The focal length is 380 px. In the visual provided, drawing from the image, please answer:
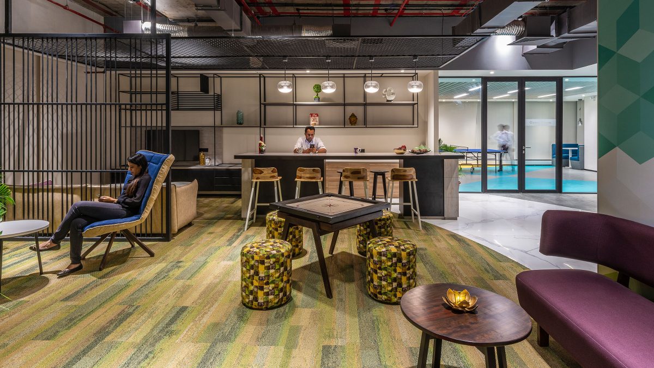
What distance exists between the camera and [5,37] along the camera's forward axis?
491cm

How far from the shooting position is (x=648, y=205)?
2.51 metres

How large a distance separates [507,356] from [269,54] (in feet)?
20.9

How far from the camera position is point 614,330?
1676mm

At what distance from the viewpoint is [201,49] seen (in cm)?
664

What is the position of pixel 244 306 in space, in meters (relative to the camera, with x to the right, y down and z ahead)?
(-0.64, 0.94, 2.91)

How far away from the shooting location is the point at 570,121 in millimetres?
9234

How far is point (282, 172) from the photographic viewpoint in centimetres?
630

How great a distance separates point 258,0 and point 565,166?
26.9 ft

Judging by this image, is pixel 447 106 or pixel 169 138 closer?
pixel 169 138

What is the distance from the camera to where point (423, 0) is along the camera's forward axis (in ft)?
21.0

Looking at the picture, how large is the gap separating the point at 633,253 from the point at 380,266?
1575 mm

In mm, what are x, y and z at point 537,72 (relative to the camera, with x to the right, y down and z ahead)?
(4848, -2578, 8703)

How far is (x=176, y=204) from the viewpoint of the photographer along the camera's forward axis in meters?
5.12

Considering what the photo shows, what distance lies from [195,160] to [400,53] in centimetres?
528

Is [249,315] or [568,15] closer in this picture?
[249,315]

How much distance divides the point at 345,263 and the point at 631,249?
2414 millimetres

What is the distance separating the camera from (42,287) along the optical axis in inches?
129

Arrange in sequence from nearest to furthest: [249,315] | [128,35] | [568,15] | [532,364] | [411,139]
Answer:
1. [532,364]
2. [249,315]
3. [128,35]
4. [568,15]
5. [411,139]

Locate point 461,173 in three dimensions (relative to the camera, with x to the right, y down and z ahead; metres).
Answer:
(3.54, -0.29, 9.95)

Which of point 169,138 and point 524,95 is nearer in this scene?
point 169,138

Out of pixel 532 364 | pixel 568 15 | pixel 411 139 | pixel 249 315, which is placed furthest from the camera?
pixel 411 139

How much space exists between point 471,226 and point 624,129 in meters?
3.25
